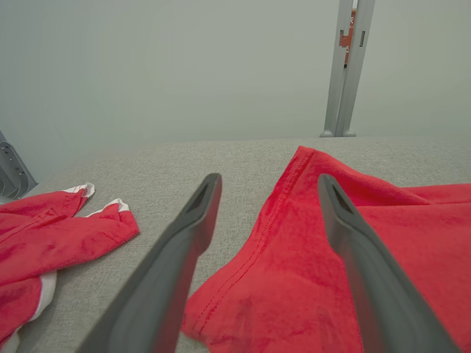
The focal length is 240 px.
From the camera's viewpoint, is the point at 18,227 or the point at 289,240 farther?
the point at 18,227

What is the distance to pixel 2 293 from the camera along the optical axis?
0.547 ft

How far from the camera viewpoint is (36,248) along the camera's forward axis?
0.210 m

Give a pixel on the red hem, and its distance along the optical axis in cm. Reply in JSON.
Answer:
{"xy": [252, 254], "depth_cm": 19.7}

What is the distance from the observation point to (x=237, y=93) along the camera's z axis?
631 millimetres

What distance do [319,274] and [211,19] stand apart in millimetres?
578

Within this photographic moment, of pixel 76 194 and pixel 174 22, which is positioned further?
pixel 174 22

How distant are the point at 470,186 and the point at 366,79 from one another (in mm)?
452

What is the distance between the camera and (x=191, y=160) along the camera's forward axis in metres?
0.344

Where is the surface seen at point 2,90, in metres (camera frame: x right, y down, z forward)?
(-0.636, -0.234, 0.683)

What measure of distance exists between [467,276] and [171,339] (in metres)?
0.184

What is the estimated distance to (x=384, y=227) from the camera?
0.584 feet

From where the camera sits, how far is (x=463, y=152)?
0.301 metres

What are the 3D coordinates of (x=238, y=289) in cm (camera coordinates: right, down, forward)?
(0.2, 7.4, 16.0)

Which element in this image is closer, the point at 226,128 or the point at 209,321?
the point at 209,321

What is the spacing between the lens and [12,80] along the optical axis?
2.178 ft

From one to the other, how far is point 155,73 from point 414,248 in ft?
2.129

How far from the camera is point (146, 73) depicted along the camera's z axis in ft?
2.043
